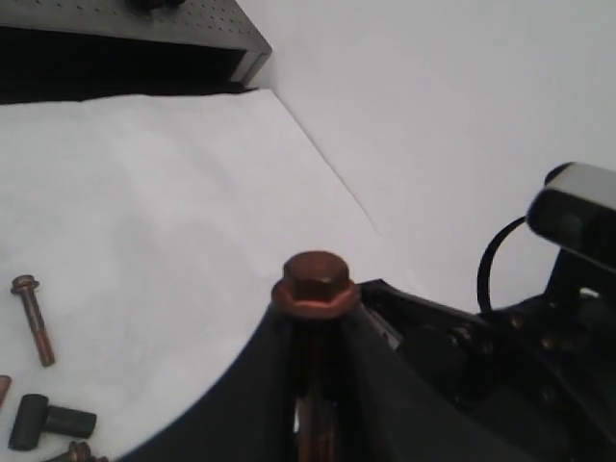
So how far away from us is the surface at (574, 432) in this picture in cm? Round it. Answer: 15 centimetres
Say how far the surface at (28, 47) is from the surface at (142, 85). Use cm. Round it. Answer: 15 centimetres
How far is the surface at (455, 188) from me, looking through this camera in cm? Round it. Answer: 68 centimetres
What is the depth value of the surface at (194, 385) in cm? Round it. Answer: 42 centimetres
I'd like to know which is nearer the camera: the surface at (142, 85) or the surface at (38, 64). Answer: The surface at (38, 64)
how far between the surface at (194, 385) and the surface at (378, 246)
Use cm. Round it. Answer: 39 centimetres
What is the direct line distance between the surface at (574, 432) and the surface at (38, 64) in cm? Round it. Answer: 56 centimetres
